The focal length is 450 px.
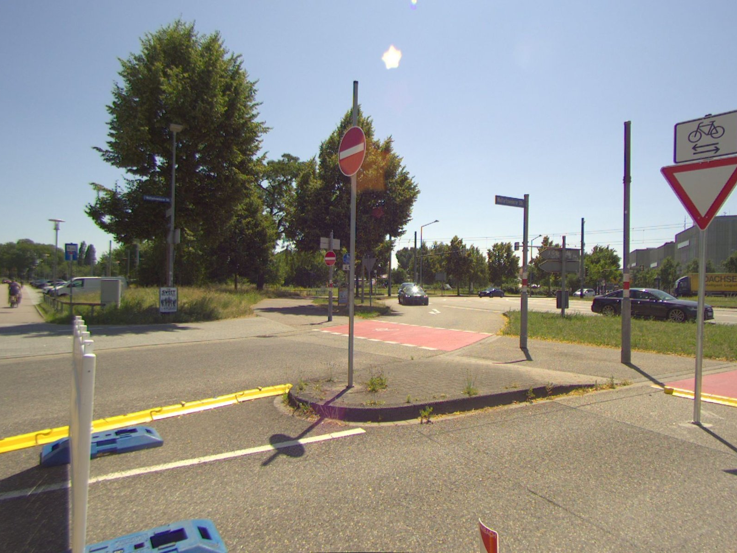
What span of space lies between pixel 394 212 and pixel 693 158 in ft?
71.2

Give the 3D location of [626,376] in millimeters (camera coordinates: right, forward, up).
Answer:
(4017, 7072, -1497)

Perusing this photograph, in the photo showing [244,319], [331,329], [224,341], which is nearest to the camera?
[224,341]

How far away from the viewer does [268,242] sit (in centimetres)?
3709

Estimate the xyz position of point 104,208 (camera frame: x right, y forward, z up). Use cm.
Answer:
(-1058, 1809, 259)

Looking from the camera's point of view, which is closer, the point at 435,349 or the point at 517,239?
the point at 435,349

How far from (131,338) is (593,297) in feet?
68.6

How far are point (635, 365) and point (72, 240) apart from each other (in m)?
18.7

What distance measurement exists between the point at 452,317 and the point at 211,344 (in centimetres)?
1133

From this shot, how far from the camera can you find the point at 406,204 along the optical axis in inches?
1090

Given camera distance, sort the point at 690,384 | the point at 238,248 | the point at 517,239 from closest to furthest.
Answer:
the point at 690,384 → the point at 238,248 → the point at 517,239

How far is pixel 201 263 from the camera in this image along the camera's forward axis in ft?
136

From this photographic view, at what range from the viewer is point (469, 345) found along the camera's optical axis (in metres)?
10.8

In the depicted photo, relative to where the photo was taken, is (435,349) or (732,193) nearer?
(732,193)

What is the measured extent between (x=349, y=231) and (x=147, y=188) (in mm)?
10606

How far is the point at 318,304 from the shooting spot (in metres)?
27.1

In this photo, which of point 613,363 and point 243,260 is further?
point 243,260

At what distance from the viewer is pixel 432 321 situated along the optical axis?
16.9 meters

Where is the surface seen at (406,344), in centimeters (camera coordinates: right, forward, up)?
(90, 1061, -153)

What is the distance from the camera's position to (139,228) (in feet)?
63.3

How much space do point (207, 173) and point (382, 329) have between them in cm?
1226

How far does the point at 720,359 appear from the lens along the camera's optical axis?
903 centimetres

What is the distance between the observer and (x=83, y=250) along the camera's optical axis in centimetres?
1739
